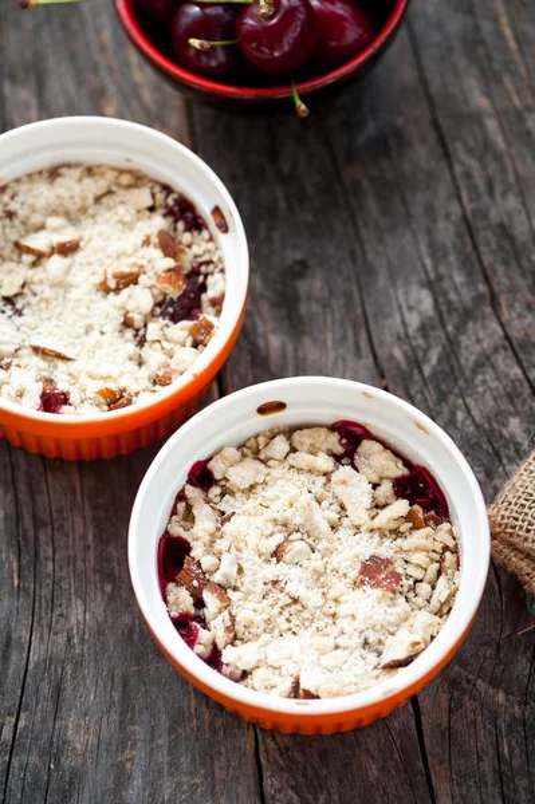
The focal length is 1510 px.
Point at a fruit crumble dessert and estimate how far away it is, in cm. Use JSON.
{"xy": [309, 560], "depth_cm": 42.7}
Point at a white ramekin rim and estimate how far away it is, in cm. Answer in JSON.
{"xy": [343, 701], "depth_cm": 39.4}
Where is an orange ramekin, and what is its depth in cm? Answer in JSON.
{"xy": [295, 414], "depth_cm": 44.7}
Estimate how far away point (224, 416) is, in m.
0.439
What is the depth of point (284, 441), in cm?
44.5
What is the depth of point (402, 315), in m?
0.499
